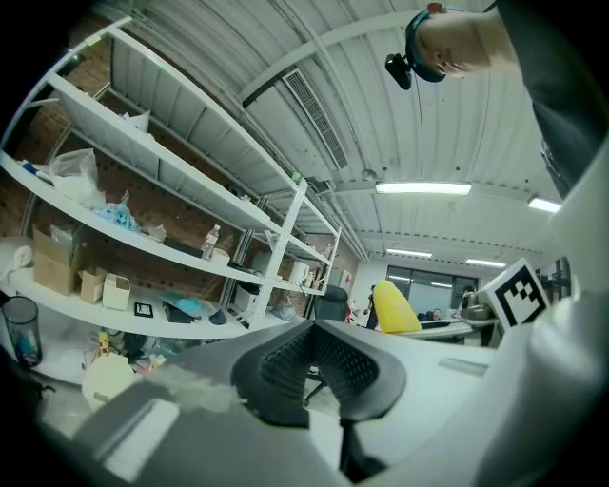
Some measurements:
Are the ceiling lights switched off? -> No, they're on.
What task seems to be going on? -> Unclear; the gripper holds nothing visible.
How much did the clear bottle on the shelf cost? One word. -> Unknown
How far off is the surface at (245, 167) from whoever took this picture in centimeters? -> approx. 110.4 cm
Find the depth of the spot @ (394, 306). Measure in centimeters. -> approx. 15.6 cm
The surface at (204, 282) — depth in centimeters? -> approx. 118.3 cm
